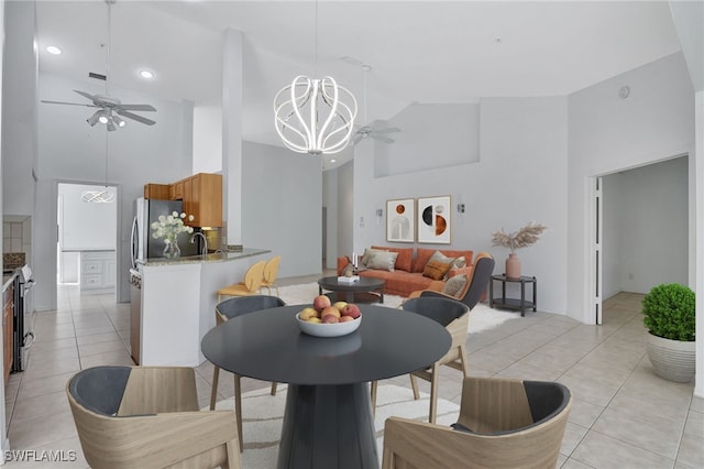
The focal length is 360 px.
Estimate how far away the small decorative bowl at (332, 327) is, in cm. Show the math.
Endpoints: (296, 320), (361, 321)
Physical span ≈ 28.8 cm
Apparent span = √((361 − 296)² + (321 − 320)²) = 65 px
Depth = focal length × physical span / apparent span = 360 × 28.8 / 65 = 159.5 cm
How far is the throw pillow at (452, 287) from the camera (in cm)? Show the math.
Endpoints: (460, 274), (449, 296)
Physical span ≈ 27.9 cm
Apparent span = √((460 − 449)² + (296 − 274)²) = 25 px
Depth = focal length × physical span / apparent span = 360 × 27.9 / 25 = 401.8 cm
